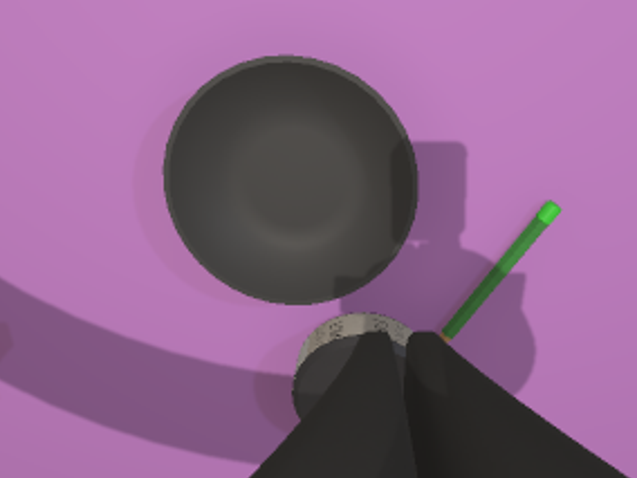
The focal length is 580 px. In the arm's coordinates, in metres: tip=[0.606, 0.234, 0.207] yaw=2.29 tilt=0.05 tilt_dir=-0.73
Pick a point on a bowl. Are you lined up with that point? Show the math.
Bowl: pixel (290, 180)
Spot straight below the gripper: (378, 129)
Error right in the image ≈ -0.046 m
Error up in the image ≈ -0.030 m
Image right, in the arm's axes = (cos(yaw), sin(yaw)) = (cos(2.29), sin(2.29)) = (-0.659, 0.752)
Image up, in the arm's axes = (-sin(yaw), cos(yaw)) = (-0.752, -0.659)
Move = error right * image right + error up * image up = -0.046 * (-0.659, 0.752) + (-0.030) * (-0.752, -0.659) = (0.053, -0.015) m
Target = tip + move = (0.606, 0.234) + (0.053, -0.015) = (0.659, 0.219) m
Length of the move = sqrt(0.053^2 + (-0.015)^2) = 0.055 m
Lined up (within 0.02 m)? 0.055 >= 0.02, so no
